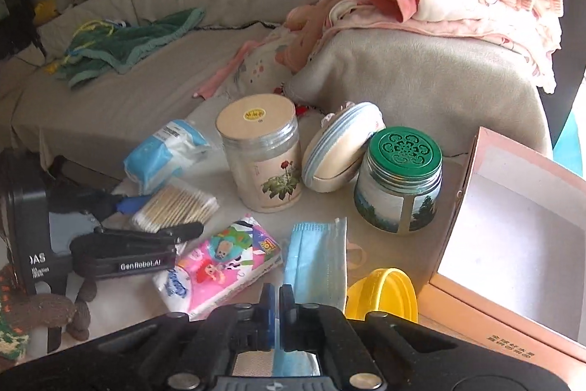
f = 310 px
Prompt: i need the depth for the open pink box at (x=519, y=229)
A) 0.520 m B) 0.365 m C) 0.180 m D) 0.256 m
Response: D) 0.256 m

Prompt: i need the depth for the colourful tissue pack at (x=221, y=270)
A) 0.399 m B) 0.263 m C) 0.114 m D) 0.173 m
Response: B) 0.263 m

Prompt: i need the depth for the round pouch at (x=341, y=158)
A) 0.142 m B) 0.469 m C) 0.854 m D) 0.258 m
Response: D) 0.258 m

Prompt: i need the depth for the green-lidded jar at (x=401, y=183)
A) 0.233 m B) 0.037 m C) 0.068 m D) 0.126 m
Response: A) 0.233 m

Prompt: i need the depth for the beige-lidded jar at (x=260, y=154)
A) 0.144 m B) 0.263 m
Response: B) 0.263 m

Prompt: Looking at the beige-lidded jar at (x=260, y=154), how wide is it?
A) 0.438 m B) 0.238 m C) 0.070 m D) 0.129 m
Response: C) 0.070 m

